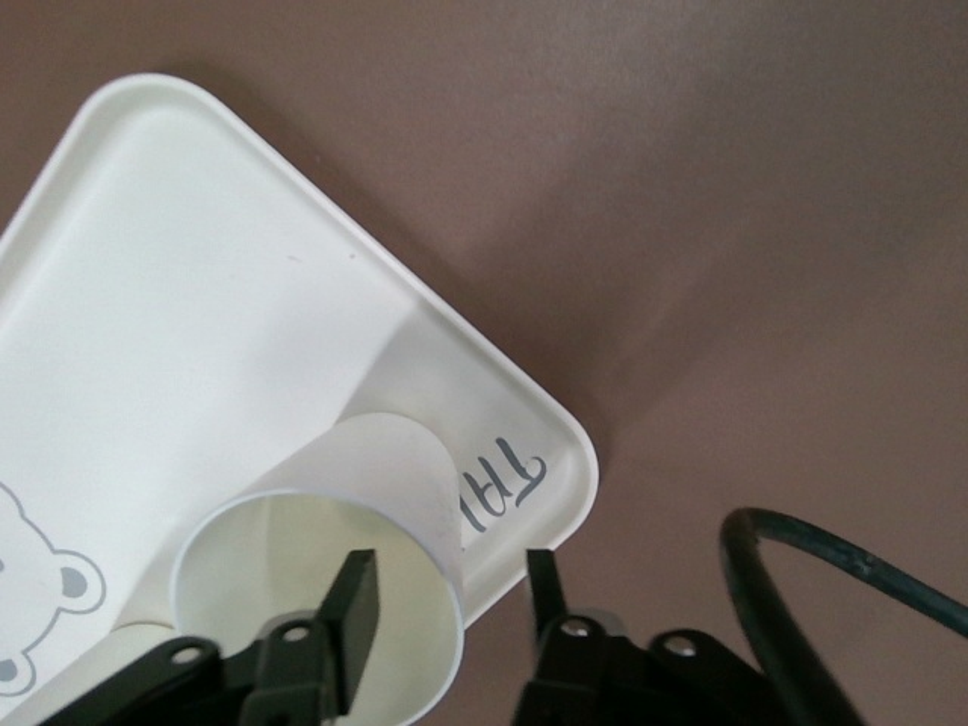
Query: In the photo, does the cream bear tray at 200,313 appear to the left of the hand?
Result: yes
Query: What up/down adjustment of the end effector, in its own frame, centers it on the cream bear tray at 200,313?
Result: Up: 7.2 cm.
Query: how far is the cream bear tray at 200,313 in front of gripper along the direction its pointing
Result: Roughly 6.0 cm.
